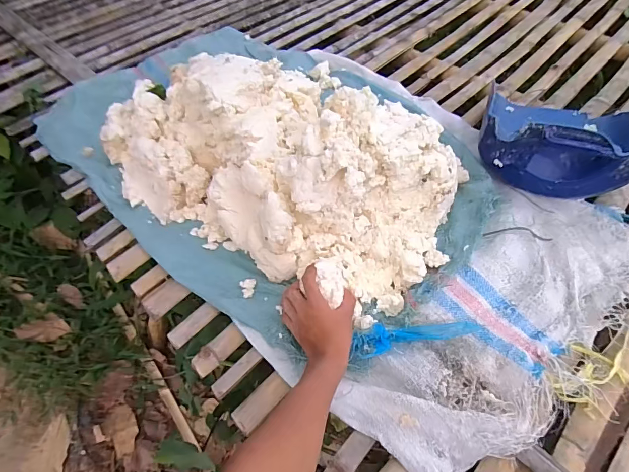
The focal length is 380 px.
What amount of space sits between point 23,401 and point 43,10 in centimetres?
141.2

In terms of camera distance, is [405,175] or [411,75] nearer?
[405,175]

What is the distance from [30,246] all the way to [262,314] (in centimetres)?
163.7

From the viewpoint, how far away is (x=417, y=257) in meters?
0.64

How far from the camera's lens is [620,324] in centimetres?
56.7

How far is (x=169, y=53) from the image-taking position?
3.610 ft

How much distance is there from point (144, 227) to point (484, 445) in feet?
2.27

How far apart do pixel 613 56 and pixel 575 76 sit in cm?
15.8

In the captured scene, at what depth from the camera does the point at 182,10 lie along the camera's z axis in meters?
1.34

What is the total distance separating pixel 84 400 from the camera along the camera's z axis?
4.590 ft

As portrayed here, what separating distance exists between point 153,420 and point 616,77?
175.7 cm

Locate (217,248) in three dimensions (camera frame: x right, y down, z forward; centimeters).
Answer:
(-18.6, 2.5, 73.4)

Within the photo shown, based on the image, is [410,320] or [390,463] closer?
[390,463]

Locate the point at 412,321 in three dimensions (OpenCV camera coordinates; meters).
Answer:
(0.156, 0.137, 0.604)

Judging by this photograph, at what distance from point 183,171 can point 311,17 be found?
31.99 inches

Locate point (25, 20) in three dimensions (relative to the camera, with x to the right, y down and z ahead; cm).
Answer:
(-96.8, -72.1, 131.5)

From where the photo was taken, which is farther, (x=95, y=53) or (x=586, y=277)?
(x=95, y=53)

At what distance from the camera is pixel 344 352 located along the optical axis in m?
0.53

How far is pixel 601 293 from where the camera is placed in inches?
24.19

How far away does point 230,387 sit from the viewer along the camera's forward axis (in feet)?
1.92

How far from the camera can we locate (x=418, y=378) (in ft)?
1.80

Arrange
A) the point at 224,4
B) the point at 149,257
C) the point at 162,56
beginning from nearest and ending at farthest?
the point at 149,257
the point at 162,56
the point at 224,4

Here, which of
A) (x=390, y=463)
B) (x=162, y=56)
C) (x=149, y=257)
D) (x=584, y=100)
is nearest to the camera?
(x=390, y=463)
